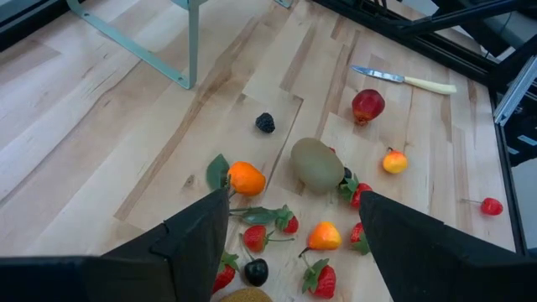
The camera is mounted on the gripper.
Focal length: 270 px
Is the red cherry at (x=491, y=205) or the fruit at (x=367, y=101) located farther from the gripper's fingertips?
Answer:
the red cherry
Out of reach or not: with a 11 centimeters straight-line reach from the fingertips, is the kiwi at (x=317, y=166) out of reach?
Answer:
yes
